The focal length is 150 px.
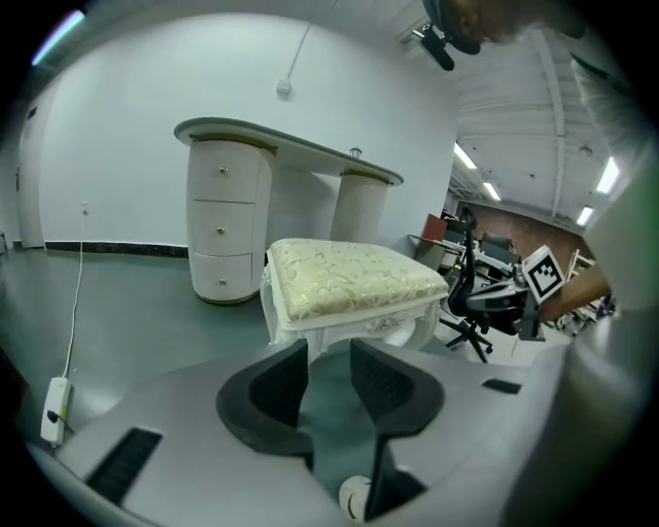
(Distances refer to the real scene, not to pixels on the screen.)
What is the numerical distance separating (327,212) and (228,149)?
0.912 meters

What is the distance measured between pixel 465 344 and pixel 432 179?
1.865 m

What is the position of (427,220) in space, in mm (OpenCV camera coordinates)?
(1252, -546, 1771)

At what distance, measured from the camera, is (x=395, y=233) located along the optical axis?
1.649 m

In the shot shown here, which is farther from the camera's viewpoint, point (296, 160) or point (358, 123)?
point (358, 123)

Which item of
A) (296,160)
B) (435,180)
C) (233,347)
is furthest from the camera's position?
(435,180)

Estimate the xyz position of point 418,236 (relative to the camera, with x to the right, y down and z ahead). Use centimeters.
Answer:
(112.3, -34.4, 180.9)

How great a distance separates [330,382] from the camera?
1.542ft

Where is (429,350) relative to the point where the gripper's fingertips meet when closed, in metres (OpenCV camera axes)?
(0.502, 0.394, 0.545)

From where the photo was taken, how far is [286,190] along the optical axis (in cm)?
108.6

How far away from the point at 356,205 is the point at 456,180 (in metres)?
6.123

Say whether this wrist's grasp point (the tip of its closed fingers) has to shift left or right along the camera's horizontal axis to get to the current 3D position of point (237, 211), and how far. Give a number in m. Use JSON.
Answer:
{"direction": "left", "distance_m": 0.385}

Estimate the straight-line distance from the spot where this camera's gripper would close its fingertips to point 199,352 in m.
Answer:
0.645

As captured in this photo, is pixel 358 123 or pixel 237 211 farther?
pixel 358 123

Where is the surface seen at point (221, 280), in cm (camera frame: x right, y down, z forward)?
(-49.8, 8.0, 63.1)

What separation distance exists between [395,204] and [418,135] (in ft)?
2.827

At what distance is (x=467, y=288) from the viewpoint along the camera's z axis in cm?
103.3

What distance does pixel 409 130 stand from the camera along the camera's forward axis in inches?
48.18

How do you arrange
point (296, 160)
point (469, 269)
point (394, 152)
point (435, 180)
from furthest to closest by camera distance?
point (435, 180)
point (394, 152)
point (469, 269)
point (296, 160)

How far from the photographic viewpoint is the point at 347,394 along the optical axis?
436 mm

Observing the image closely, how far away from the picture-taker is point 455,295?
1.125 m

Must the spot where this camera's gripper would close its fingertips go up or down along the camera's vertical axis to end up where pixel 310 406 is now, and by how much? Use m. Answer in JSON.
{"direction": "down", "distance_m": 0.395}

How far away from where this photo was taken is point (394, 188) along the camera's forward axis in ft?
4.696

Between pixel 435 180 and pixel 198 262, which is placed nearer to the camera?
pixel 198 262

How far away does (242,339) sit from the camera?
543 millimetres

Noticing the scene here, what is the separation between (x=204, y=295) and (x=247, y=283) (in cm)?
23.6

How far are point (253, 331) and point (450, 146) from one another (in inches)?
111.78
